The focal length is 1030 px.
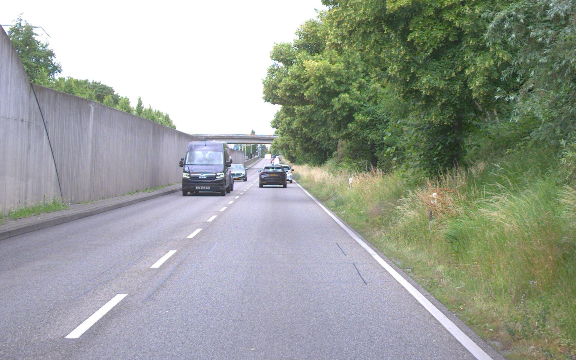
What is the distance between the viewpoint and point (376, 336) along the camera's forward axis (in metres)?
9.20

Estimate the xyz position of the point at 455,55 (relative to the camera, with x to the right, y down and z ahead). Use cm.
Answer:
(358, -252, 2165)

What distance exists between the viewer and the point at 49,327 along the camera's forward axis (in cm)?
956

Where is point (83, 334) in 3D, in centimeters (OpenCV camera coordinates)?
(-182, 141, 923)

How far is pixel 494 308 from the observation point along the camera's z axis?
10491 mm

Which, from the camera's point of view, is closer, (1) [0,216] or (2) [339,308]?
(2) [339,308]

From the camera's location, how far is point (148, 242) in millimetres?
19785

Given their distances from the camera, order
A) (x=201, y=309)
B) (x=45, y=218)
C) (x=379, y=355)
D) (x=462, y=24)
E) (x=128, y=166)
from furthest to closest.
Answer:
(x=128, y=166), (x=45, y=218), (x=462, y=24), (x=201, y=309), (x=379, y=355)

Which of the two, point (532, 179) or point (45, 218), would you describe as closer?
point (532, 179)

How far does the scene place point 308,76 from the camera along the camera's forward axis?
4157cm

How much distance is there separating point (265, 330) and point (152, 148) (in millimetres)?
36857

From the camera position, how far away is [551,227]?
1188 centimetres

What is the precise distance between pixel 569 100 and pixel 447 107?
465 cm

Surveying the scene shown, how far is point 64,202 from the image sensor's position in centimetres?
2842

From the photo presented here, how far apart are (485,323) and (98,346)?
3.73 m

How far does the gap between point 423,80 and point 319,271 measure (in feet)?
26.8

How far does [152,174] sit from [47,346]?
37830 millimetres

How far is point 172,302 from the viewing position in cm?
1117

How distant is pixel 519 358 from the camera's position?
26.7 feet

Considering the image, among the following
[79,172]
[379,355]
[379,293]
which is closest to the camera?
[379,355]

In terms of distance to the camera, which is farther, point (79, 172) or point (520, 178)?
point (79, 172)

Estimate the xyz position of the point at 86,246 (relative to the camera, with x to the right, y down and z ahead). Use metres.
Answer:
(-3.59, 1.25, 18.44)

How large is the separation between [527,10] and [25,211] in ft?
41.9
